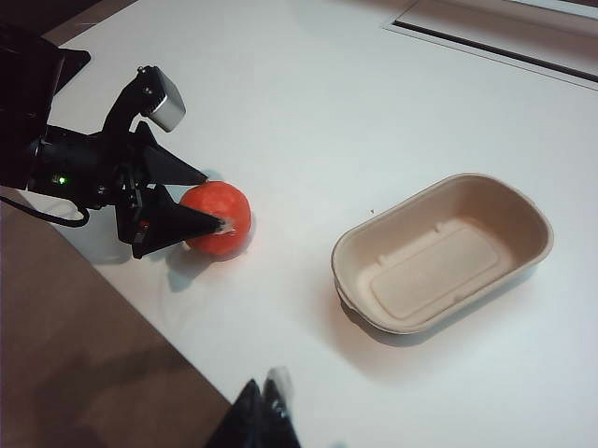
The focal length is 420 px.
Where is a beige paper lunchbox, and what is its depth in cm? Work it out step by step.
Pixel: (431, 256)
Endpoints: (347, 304), (527, 198)
Size in the image = √((527 - 347)² + (304 - 198)²) = 209 px
Actual size ≈ 19.2 cm
Depth = focal length · actual size / size in the image = 420 · 19.2 / 209 = 38.6 cm
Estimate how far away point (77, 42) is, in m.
0.803
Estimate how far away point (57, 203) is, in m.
0.547
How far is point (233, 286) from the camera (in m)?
0.434
